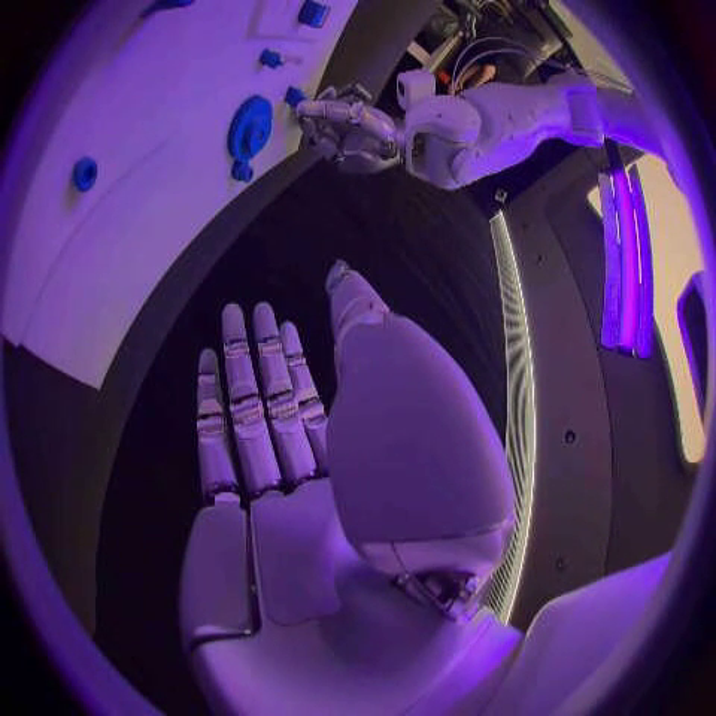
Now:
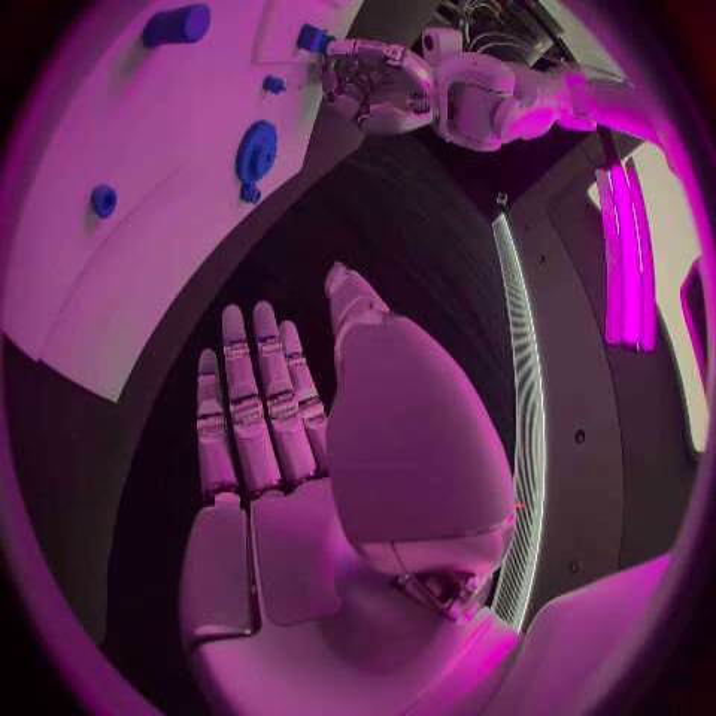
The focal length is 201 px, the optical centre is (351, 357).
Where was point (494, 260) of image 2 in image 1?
[491, 258]
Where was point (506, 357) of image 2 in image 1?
[500, 356]
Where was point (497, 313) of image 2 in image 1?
[492, 312]
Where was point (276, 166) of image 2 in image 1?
[271, 144]
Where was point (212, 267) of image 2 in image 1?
[201, 248]
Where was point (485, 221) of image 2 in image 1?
[483, 218]
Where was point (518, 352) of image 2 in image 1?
[511, 352]
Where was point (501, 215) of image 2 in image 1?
[500, 213]
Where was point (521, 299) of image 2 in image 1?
[516, 298]
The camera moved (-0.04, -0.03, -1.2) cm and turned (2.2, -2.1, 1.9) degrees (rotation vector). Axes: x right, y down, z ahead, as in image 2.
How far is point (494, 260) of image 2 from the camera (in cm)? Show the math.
Match in image 1: (491, 258)
Lens distortion: too large to triangulate
Depth ≈ 166.1 cm
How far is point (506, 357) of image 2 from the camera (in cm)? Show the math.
Match in image 1: (500, 356)
Lens distortion: too large to triangulate
Depth ≈ 118.9 cm
